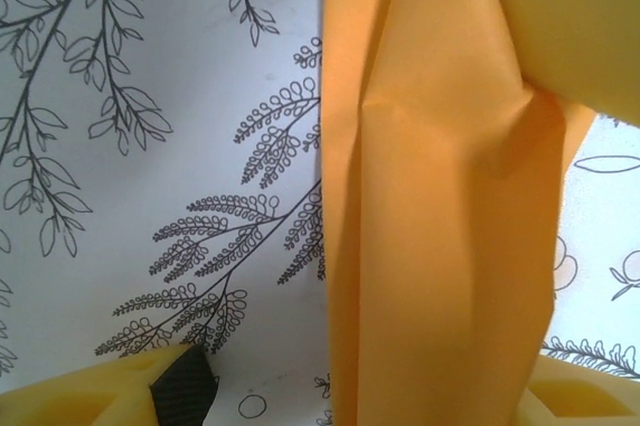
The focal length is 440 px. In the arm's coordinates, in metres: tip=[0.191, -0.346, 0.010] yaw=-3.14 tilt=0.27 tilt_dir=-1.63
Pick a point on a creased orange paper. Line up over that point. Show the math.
Creased orange paper: at (443, 152)
Going straight down, the gripper lands at: (319, 357)
Offset right in the picture ~ 0.022 m
Offset up in the picture ~ 0.044 m
Picture right, in the arm's axes = (cos(yaw), sin(yaw)) = (cos(-3.14), sin(-3.14)) = (-1.000, -0.002)
Picture up, in the arm's axes = (-sin(yaw), cos(yaw)) = (0.002, -1.000)
Move = offset right * picture right + offset up * picture up = 0.022 * (-1.000, -0.002) + 0.044 * (0.002, -1.000) = (-0.022, -0.044) m
Target = tip + move = (0.191, -0.346) + (-0.022, -0.044) = (0.169, -0.390) m
Distance to move = sqrt((-0.022)**2 + (-0.044)**2) = 0.049 m
Lined up to begin with (within 0.02 m)? 0.049 >= 0.02, so no
